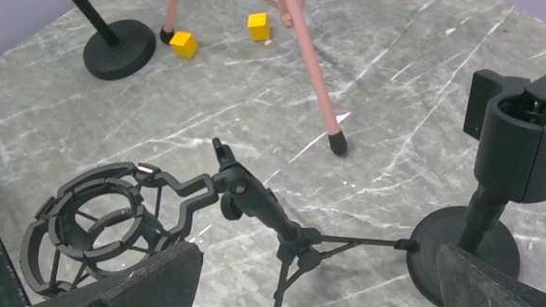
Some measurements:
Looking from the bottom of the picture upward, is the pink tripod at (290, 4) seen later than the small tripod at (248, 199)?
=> yes
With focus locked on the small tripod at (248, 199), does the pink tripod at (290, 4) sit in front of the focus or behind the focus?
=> behind the focus
